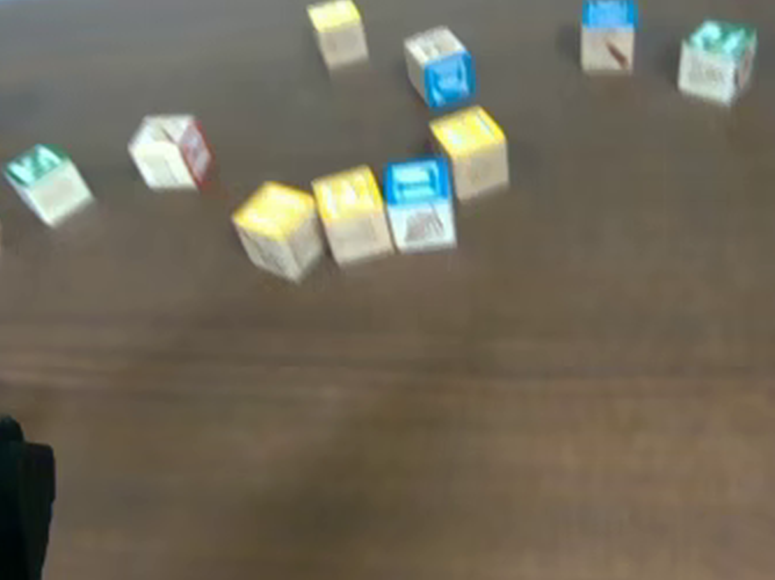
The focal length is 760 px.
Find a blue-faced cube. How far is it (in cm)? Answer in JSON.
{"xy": [418, 179], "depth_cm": 37.0}
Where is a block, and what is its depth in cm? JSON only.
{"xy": [274, 221], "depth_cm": 36.6}
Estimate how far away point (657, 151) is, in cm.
40.5
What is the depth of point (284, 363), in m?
0.341
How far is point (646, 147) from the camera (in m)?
0.410
